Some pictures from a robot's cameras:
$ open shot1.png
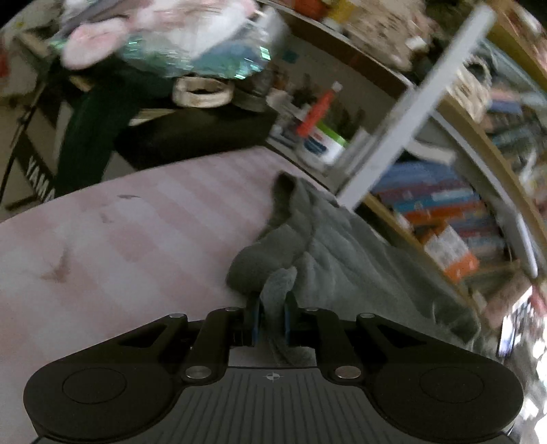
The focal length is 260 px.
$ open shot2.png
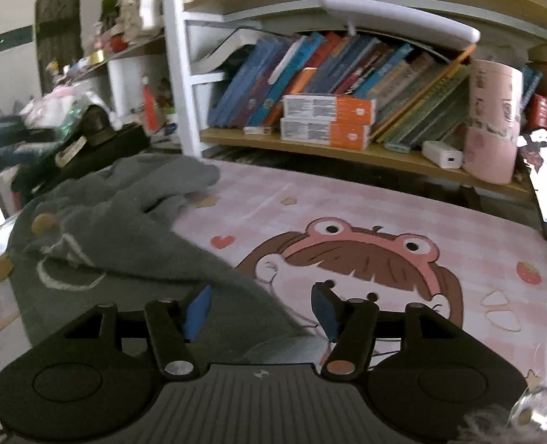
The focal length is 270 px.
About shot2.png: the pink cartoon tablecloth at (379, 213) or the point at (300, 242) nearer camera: The point at (300, 242)
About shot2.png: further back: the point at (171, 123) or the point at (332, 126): The point at (171, 123)
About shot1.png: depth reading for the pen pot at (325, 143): 52.3 centimeters
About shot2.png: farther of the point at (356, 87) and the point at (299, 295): The point at (356, 87)
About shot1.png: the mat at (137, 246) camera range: 15.0 centimeters
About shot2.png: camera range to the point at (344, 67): 39.8 centimeters
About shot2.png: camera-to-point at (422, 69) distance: 34.4 centimeters
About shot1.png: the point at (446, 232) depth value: 47.6 centimeters
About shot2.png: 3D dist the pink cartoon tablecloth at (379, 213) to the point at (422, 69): 26.2 centimeters
